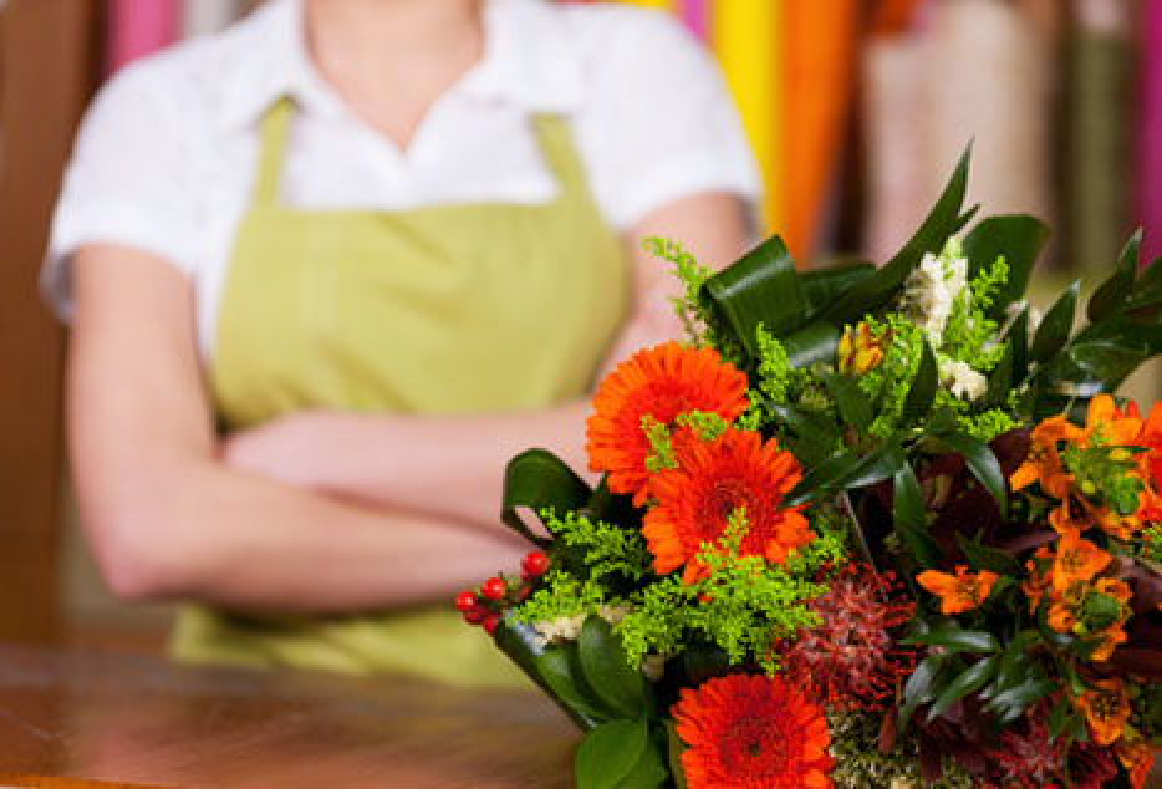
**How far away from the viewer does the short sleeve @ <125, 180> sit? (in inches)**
The camera is 57.2in from the short sleeve @ <125, 180>.

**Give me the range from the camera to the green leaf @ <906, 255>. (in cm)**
97.5cm.

